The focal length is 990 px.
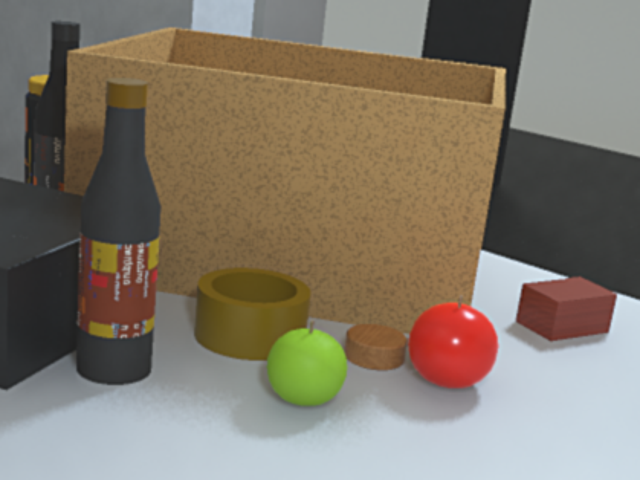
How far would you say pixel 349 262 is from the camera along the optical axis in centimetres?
92.2

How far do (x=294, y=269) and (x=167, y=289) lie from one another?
130 millimetres

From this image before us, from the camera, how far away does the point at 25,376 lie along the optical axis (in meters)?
0.753

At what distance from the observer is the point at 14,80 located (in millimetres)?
2482

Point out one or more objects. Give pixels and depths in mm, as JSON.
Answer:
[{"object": "cylinder", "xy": [374, 347], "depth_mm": 838}, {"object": "bottle", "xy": [119, 248], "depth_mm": 730}, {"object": "block", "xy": [565, 308], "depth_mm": 949}]

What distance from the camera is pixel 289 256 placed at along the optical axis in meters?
0.931

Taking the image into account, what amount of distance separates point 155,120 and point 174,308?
17.6 centimetres

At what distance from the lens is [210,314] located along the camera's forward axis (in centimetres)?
83.7

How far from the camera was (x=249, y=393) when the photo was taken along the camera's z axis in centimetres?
77.6

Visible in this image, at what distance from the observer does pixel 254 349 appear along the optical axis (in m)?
0.832

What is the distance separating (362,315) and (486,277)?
0.775 ft

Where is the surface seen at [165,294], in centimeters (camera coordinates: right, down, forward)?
(-15.0, 5.3, 96.0)

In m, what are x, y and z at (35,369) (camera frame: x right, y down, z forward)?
(-0.222, 0.101, 0.764)

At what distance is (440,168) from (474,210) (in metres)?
0.048

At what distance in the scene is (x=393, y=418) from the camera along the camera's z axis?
76.4 centimetres
